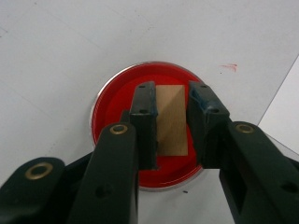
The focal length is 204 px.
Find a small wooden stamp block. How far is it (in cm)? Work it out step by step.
Pixel: (171, 122)
Edges: (170, 84), (172, 155)
Size in pixels = √((172 - 170)² + (155 - 84)²) = 71 px
True size ≈ 3.2 cm
Distance from the camera = focal length · true size / size in pixels = 204 · 3.2 / 71 = 9.2 cm
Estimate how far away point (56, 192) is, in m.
0.05
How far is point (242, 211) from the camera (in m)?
0.06
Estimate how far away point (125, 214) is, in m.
0.04
